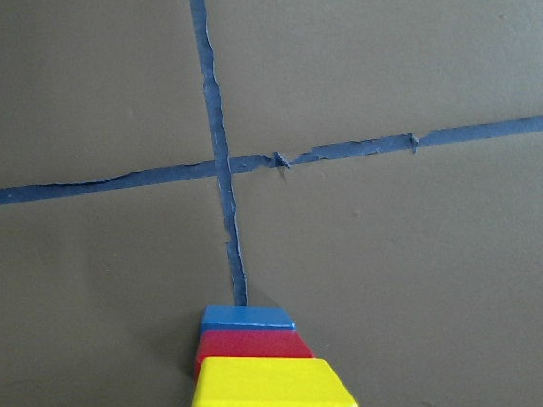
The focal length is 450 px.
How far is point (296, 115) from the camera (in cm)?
29.1
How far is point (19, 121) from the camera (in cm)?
28.3
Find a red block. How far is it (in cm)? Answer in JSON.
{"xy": [239, 344], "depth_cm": 20.4}
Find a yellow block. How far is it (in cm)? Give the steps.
Position in the image: (241, 392)
Endpoints: (195, 392), (348, 392)
Size in pixels = 348 - 195 = 153 px
True size ~ 5.1 cm
Distance = focal length * true size / size in pixels = 450 * 5.1 / 153 = 15.0 cm
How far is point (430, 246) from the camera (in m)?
0.288
